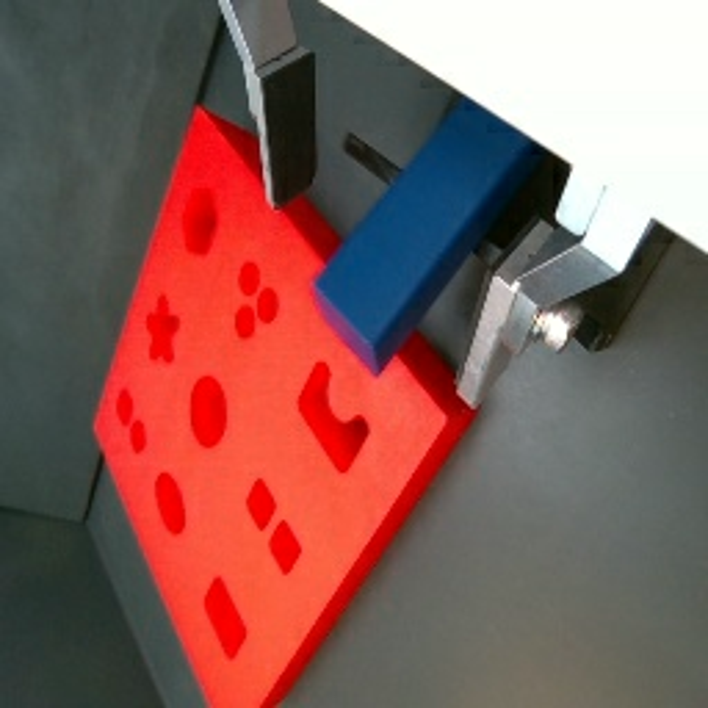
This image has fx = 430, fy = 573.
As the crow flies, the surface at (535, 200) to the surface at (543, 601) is 151 mm.
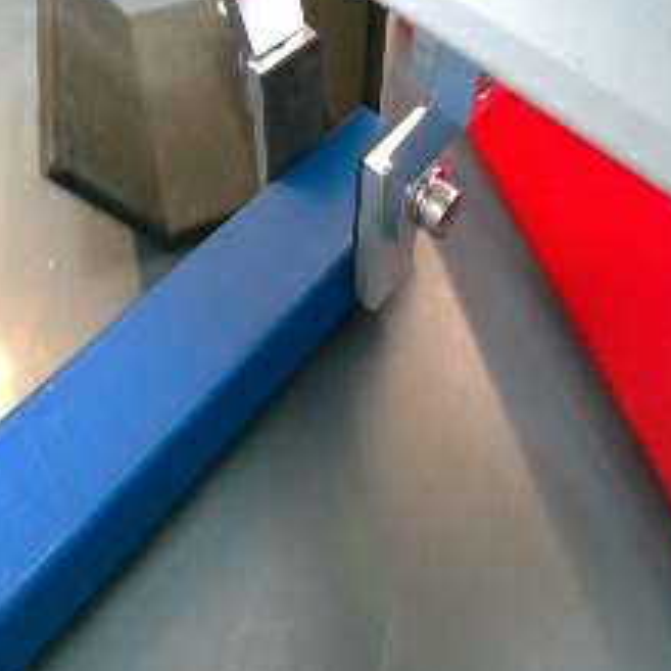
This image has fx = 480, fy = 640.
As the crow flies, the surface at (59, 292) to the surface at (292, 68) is 95 mm.
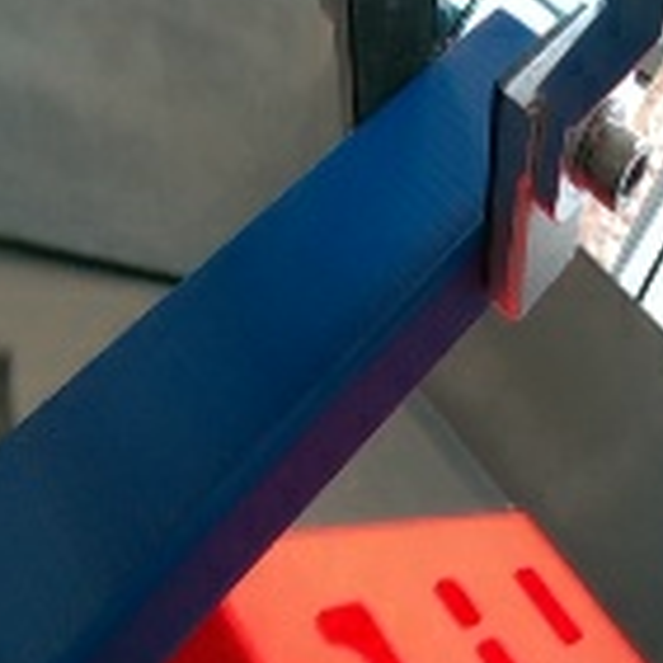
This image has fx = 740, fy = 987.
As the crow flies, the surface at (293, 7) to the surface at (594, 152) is 519 mm.
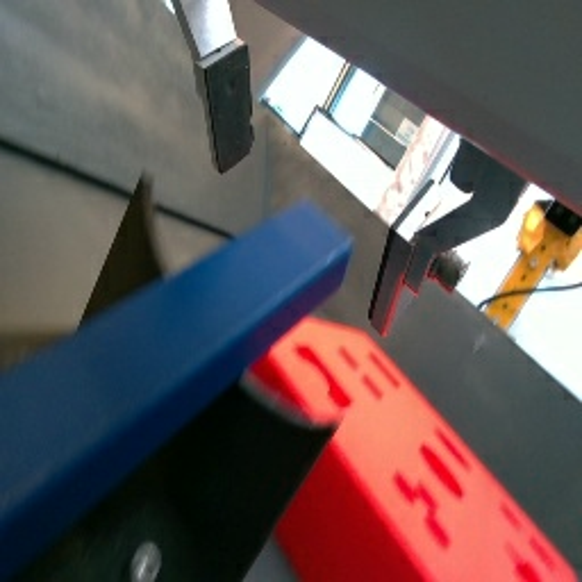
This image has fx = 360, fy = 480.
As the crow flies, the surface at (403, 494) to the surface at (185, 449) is 111 mm.
